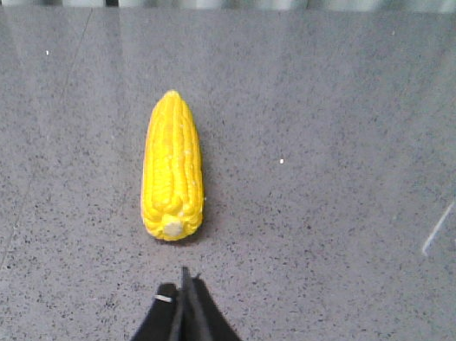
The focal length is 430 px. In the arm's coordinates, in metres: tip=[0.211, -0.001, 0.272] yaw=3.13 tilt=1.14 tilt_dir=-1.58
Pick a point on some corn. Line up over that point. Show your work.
Corn: pixel (172, 201)
Going straight down, the gripper lands: below the picture
Gap right in the picture ≈ -0.009 m
Gap up in the picture ≈ 0.151 m
Picture right, in the arm's axes = (cos(yaw), sin(yaw)) = (cos(3.13), sin(3.13)) = (-1.000, 0.012)
Picture up, in the arm's axes = (-sin(yaw), cos(yaw)) = (-0.012, -1.000)
Move = gap right · picture right + gap up · picture up = -0.009 · (-1.000, 0.012) + 0.151 · (-0.012, -1.000) = (0.007, -0.151) m
Goal = tip + move = (0.211, -0.001) + (0.007, -0.151) = (0.218, -0.152) m
Length of the move = √(0.007² + (-0.151)²) = 0.151 m
Lined up to begin with (within 0.02 m)? 0.151 ≥ 0.02, so no
